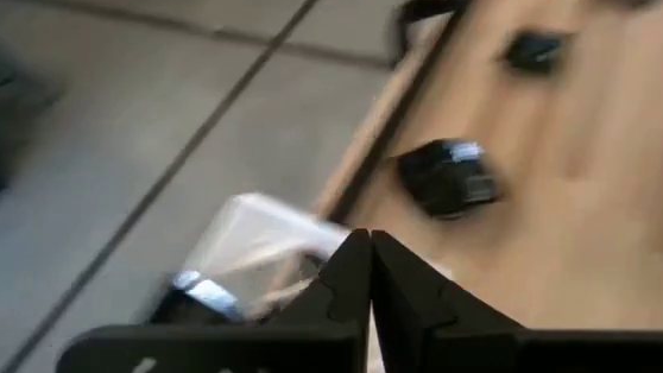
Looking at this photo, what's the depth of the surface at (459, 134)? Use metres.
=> 0.41 metres.
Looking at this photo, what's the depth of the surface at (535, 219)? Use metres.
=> 0.34 metres.
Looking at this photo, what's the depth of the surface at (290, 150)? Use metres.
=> 1.69 metres.
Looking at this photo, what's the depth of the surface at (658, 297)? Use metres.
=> 0.28 metres.
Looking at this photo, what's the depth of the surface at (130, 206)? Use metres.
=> 1.79 metres.
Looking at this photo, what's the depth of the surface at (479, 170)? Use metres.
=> 0.36 metres.
